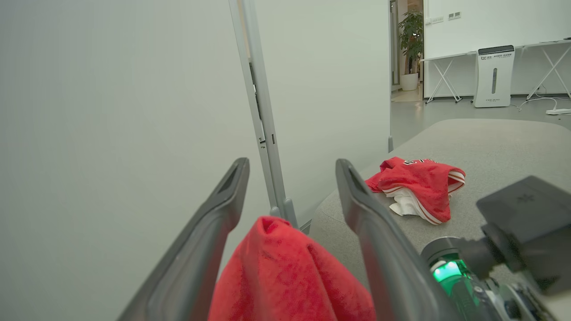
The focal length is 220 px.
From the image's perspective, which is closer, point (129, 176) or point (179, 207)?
point (129, 176)

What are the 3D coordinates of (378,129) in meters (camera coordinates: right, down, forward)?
(0.553, -0.143, 1.305)

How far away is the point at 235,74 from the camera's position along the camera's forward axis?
0.642 meters

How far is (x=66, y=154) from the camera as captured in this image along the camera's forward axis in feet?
1.353

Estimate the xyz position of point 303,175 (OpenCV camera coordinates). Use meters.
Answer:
(0.073, 0.088, 0.898)

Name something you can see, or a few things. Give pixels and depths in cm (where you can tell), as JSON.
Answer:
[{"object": "jersey", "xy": [419, 185], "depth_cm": 43.8}, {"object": "garment", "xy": [286, 276]}, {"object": "metal post", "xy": [262, 115], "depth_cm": 73.2}]

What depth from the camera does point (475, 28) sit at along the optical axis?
2.877 metres

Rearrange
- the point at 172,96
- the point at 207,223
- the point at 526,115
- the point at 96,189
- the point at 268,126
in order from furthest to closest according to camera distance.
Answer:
the point at 526,115 > the point at 268,126 > the point at 172,96 > the point at 96,189 > the point at 207,223

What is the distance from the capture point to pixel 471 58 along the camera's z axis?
311.7 centimetres

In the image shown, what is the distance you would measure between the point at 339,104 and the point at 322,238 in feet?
2.140

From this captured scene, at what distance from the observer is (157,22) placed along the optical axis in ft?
1.602

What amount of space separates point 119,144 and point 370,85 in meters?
1.153

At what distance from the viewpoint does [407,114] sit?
3270 mm

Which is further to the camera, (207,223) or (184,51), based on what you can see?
(184,51)

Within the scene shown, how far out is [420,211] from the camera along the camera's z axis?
425mm

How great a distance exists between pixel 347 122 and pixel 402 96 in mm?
4139

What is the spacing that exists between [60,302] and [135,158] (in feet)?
1.110

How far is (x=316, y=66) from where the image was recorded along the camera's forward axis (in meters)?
0.876
